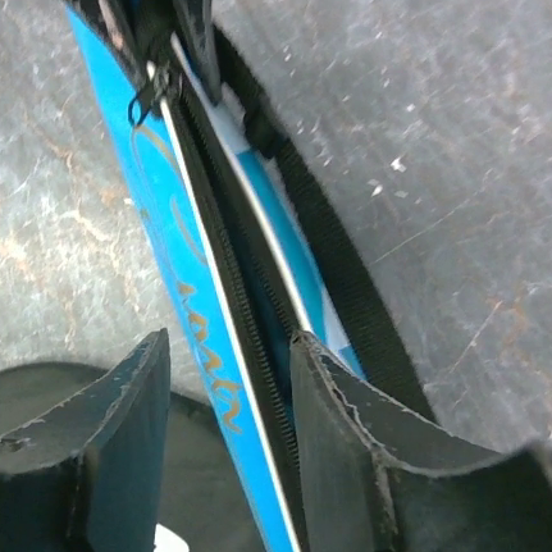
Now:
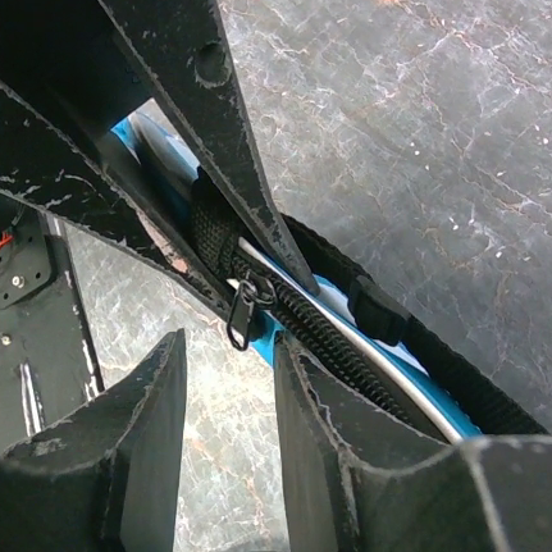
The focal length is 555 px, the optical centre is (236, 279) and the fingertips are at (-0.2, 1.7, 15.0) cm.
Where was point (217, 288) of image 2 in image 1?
[139, 67]
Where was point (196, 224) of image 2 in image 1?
[142, 11]
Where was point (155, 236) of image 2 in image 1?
[104, 10]
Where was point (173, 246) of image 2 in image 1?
[116, 23]
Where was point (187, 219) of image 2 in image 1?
[136, 3]
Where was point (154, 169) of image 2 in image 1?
out of view
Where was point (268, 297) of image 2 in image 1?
[174, 92]
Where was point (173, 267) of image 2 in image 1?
[112, 40]
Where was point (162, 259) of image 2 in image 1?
[104, 31]
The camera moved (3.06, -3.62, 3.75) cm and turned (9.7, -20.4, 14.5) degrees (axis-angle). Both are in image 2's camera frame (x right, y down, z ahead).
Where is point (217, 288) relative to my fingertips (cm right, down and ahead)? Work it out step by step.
Same point in image 1: (139, 67)
Lens distortion: small
Corrected for the turn = (139, 67) rotated by (-9.7, 20.4, -14.5) degrees = (301, 175)
Disparity in y = 175 - 288 = -113 px
Pixels from centre = 175 - 279 = -104 px
Depth = (focal length × move down - pixels from centre × move ahead) / disparity = (555 × (-3.62) - (-104) × 3.75) / (-113) = (-2009.1 - (-390)) / (-113) = -1619.1 / (-113) = 14.3 cm
Right of the camera = (x - centre x) × depth / focal length = (217 - 236) × 14.3 / 555 = -0.5 cm
Down from the camera = (y - centre y) × depth / focal length = (288 - 279) × 14.3 / 555 = 0.2 cm
Offset = (right, down, depth) - fingertips = (-0.5, 0.2, 14.3) - (-0.2, 1.7, 15.0) = (-0.3, -1.5, -0.7) cm
Between the fingers? maybe
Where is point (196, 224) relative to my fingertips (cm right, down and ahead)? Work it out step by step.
Same point in image 1: (142, 11)
Lens distortion: small
Corrected for the turn = (142, 11) rotated by (-9.7, 20.4, -14.5) degrees = (291, 127)
Disparity in y = 127 - 224 = -97 px
Pixels from centre = 127 - 279 = -152 px
Depth = (focal length × move down - pixels from centre × move ahead) / disparity = (555 × (-3.62) - (-152) × 3.75) / (-97) = (-2009.1 - (-570)) / (-97) = -1439.1 / (-97) = 14.8 cm
Right of the camera = (x - centre x) × depth / focal length = (196 - 236) × 14.8 / 555 = -1.1 cm
Down from the camera = (y - centre y) × depth / focal length = (224 - 279) × 14.8 / 555 = -1.5 cm
Offset = (right, down, depth) - fingertips = (-1.1, -1.5, 14.8) - (-0.2, 1.7, 15.0) = (-0.9, -3.2, -0.2) cm
Between the fingers? no
